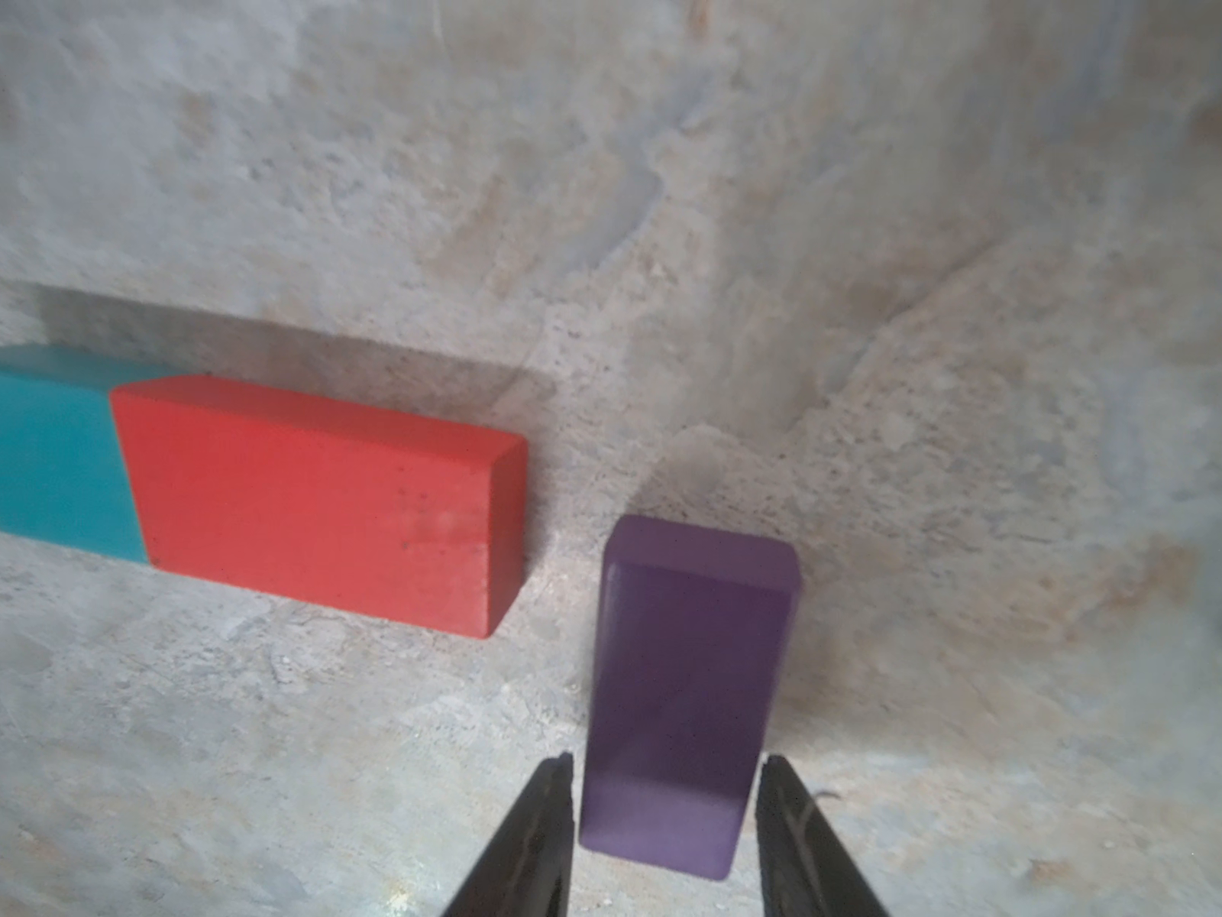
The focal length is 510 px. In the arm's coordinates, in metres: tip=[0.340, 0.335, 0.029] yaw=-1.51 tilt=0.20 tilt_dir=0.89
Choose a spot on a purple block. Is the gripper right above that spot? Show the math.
Purple block: at (661, 823)
Spot straight below the gripper: (667, 774)
Gap right in the picture ≈ -0.001 m
Gap up in the picture ≈ -0.006 m
Picture right, in the arm's axes = (cos(yaw), sin(yaw)) = (cos(-1.51), sin(-1.51)) = (0.061, -0.998)
Picture up, in the arm's axes = (-sin(yaw), cos(yaw)) = (0.998, 0.061)
Move = gap right × picture right + gap up × picture up = -0.001 × (0.061, -0.998) + (-0.006) × (0.998, 0.061) = (-0.006, 0.001) m
New position = tip + move = (0.340, 0.335) + (-0.006, 0.001) = (0.334, 0.336) m
Length of the move = √((-0.006)² + 0.001²) = 0.006 m
Lined up (within 0.02 m)? 0.006 < 0.02, so yes
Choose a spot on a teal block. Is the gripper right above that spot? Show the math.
Teal block: at (65, 425)
Spot straight below the gripper: (667, 774)
Gap right in the picture ≈ -0.097 m
Gap up in the picture ≈ 0.060 m
Picture right, in the arm's axes = (cos(yaw), sin(yaw)) = (cos(-1.51), sin(-1.51)) = (0.061, -0.998)
Picture up, in the arm's axes = (-sin(yaw), cos(yaw)) = (0.998, 0.061)
Move = gap right × picture right + gap up × picture up = -0.097 × (0.061, -0.998) + 0.060 × (0.998, 0.061) = (0.054, 0.100) m
New position = tip + move = (0.340, 0.335) + (0.054, 0.100) = (0.394, 0.435) m
Length of the move = √(0.054² + 0.100²) = 0.114 m
Lined up (within 0.02 m)? 0.114 ≥ 0.02, so no
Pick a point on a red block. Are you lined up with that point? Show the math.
Red block: at (324, 501)
Spot straight below the gripper: (667, 774)
Gap right in the picture ≈ -0.053 m
Gap up in the picture ≈ 0.049 m
Picture right, in the arm's axes = (cos(yaw), sin(yaw)) = (cos(-1.51), sin(-1.51)) = (0.061, -0.998)
Picture up, in the arm's axes = (-sin(yaw), cos(yaw)) = (0.998, 0.061)
Move = gap right × picture right + gap up × picture up = -0.053 × (0.061, -0.998) + 0.049 × (0.998, 0.061) = (0.046, 0.056) m
New position = tip + move = (0.340, 0.335) + (0.046, 0.056) = (0.386, 0.391) m
Length of the move = √(0.046² + 0.056²) = 0.072 m
Lined up (within 0.02 m)? 0.072 ≥ 0.02, so no
